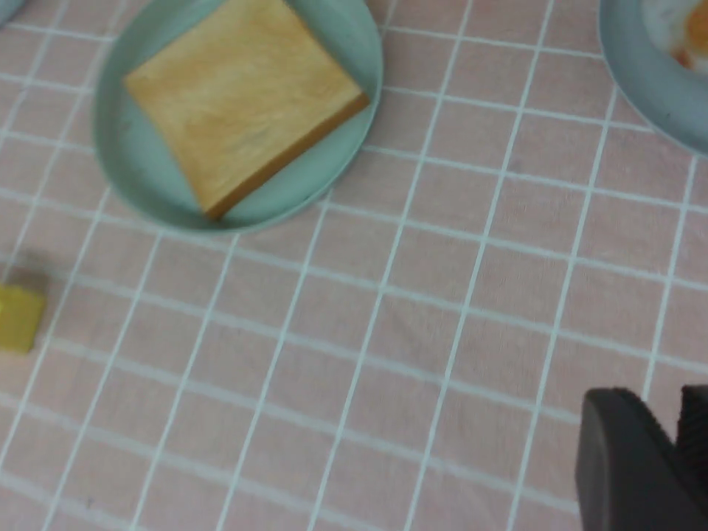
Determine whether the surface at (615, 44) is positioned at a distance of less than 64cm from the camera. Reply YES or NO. YES
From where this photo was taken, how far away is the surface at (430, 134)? Roughly 39.3cm
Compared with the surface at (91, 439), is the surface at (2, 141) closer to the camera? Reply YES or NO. NO
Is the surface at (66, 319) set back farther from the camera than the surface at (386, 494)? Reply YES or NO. YES
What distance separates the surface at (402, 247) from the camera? Roughly 37.6cm
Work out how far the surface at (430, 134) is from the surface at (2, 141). Roughly 29.4cm
